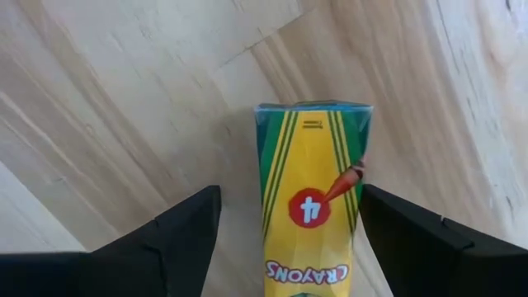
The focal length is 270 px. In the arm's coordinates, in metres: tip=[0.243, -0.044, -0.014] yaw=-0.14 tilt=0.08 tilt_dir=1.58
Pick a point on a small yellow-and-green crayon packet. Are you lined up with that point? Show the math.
Small yellow-and-green crayon packet: at (309, 165)
Where the gripper would land: (295, 193)
Gap right in the image ≈ 0.001 m
Gap up in the image ≈ 0.020 m
Image right, in the arm's axes = (cos(yaw), sin(yaw)) = (cos(-0.14), sin(-0.14)) = (0.990, -0.140)
Image up, in the arm's axes = (-sin(yaw), cos(yaw)) = (0.140, 0.990)
Move = gap right × image right + gap up × image up = 0.001 × (0.990, -0.140) + 0.020 × (0.140, 0.990) = (0.004, 0.020) m
Target = tip + move = (0.243, -0.044) + (0.004, 0.020) = (0.247, -0.024) m
Length of the move = √(0.004² + 0.020²) = 0.02040 m
Lined up (within 0.02 m)? 0.02040 ≥ 0.02, so no
